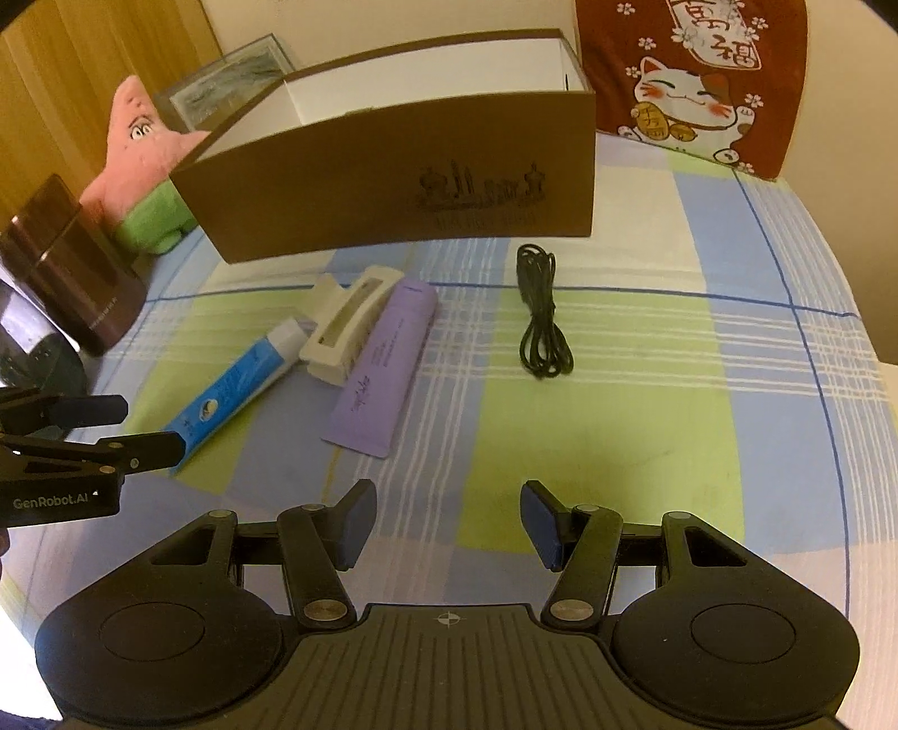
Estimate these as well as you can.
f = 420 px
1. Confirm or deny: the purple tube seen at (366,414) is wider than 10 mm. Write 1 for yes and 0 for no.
1
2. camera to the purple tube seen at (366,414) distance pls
Approx. 23.0 cm.
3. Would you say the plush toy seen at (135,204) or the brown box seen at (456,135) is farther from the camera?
The plush toy.
